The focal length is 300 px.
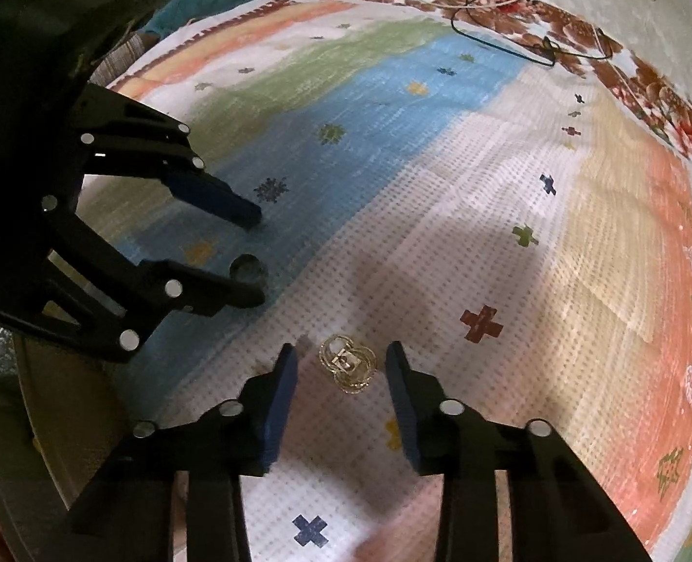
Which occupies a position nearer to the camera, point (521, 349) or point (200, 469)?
point (200, 469)

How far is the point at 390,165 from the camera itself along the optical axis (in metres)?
0.173

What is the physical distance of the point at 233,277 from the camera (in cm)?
14.7

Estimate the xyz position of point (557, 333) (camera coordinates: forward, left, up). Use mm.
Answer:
(118, -103, -26)

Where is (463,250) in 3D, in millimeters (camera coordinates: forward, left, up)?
(142, -59, 15)

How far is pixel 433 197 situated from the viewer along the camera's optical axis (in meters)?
0.159

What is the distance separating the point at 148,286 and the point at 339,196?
11.2cm

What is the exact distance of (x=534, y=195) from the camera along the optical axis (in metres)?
0.156

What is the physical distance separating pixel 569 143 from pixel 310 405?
10.81 inches

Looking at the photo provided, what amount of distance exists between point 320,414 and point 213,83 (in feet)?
1.114

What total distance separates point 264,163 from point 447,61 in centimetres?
24.5

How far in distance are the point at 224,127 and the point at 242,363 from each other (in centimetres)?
19.4

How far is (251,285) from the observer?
13.4 centimetres

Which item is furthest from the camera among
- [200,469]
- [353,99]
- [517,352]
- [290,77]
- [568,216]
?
[290,77]

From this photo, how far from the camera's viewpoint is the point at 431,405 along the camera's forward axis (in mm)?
80

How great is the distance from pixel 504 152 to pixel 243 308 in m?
0.194

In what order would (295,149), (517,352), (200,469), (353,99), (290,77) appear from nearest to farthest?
(200,469) < (517,352) < (295,149) < (353,99) < (290,77)

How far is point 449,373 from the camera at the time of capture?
0.378 feet

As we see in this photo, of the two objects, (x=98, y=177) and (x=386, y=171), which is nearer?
(x=386, y=171)

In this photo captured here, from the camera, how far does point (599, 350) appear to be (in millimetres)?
111

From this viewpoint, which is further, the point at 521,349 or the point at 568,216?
the point at 568,216

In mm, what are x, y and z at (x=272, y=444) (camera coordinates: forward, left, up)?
(72, 20, -45)

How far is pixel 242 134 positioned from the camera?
0.673 ft
